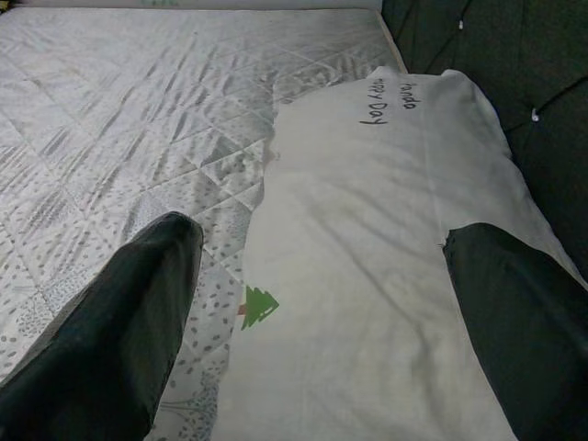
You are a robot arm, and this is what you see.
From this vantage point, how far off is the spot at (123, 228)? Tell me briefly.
Around 56.2 centimetres.
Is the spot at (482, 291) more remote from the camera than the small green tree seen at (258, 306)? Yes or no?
no
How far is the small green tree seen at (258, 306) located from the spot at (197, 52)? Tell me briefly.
About 90.0 centimetres.
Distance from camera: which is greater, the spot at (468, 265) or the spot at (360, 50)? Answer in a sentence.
The farther one is the spot at (360, 50).
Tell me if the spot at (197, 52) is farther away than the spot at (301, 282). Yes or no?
yes
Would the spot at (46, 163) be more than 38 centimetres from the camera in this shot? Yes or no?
yes
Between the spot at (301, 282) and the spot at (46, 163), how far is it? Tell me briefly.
Just about 59.3 centimetres.
